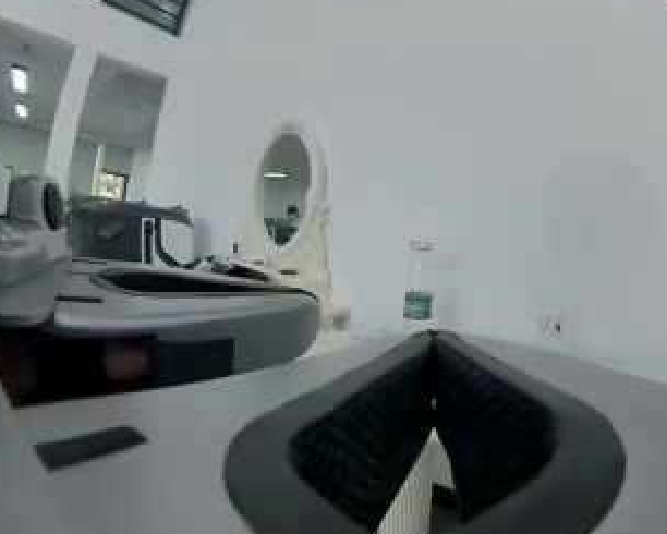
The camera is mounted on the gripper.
The distance from the camera to point <262, 186> is 181 centimeters.
A string stretched from point <517, 70> to point <245, 7> would measure 225 centimeters.
In the comparison between point <199, 57> and point <260, 219>, the closer to the camera is point <260, 219>.
The camera is separated from point <517, 70> by 85 centimeters.
Point <332, 184> sits 146 centimeters from the camera.
Point <245, 7> is at a depth of 210 centimeters.
The estimated depth of point <332, 38> from the camera is 145 centimeters.
